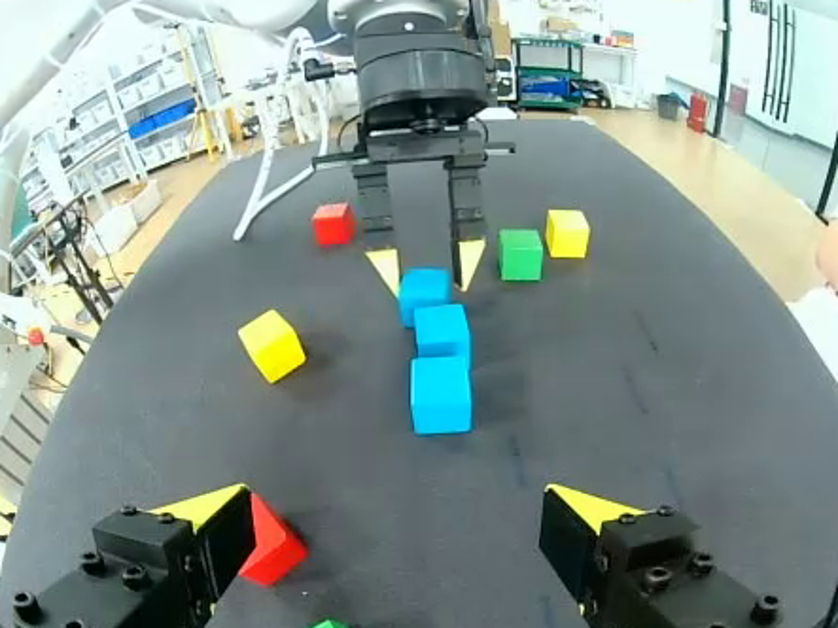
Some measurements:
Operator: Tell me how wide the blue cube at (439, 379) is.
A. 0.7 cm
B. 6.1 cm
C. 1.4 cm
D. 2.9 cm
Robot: D
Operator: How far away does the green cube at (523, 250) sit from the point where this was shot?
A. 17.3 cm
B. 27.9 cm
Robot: B
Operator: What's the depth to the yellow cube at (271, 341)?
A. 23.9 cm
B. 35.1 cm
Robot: A
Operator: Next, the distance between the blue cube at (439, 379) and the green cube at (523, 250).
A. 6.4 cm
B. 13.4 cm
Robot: B
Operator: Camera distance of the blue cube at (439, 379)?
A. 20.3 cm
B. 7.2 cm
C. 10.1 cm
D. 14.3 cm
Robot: A
